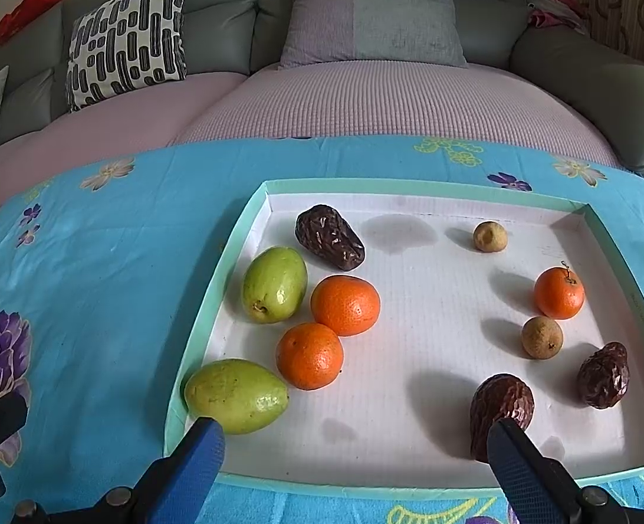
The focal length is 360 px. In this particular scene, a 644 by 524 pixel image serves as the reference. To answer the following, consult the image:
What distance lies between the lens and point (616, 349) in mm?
166

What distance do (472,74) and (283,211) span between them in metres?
0.56

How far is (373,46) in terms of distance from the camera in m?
0.69

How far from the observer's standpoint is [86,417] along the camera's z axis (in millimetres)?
184

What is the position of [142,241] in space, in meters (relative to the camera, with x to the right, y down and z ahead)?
(-0.169, -0.025, 0.313)

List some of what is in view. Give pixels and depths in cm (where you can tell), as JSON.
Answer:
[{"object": "stem", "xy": [568, 278], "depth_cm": 19.5}, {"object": "black-and-white patterned cushion", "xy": [128, 36]}, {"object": "grey sofa", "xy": [488, 16]}, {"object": "shallow tray", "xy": [214, 295], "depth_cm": 22.0}, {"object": "dark wrinkled date", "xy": [330, 236], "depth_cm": 24.7}, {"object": "blue flowered cloth", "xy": [78, 272], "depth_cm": 29.5}]

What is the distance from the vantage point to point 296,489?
140 mm

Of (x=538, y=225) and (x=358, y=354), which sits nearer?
(x=358, y=354)

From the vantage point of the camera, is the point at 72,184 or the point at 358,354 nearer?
the point at 358,354

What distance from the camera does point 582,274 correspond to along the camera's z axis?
23.8 centimetres

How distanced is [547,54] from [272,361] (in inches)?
36.81

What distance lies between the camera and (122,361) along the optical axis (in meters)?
0.21

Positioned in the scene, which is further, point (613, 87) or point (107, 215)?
point (613, 87)

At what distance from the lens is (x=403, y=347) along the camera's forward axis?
205 mm

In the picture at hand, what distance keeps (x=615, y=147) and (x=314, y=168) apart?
0.52 meters

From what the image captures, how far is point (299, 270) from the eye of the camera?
21.8cm

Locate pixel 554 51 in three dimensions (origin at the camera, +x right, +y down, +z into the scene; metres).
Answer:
(0.536, -0.550, 0.640)

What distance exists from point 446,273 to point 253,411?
164 mm
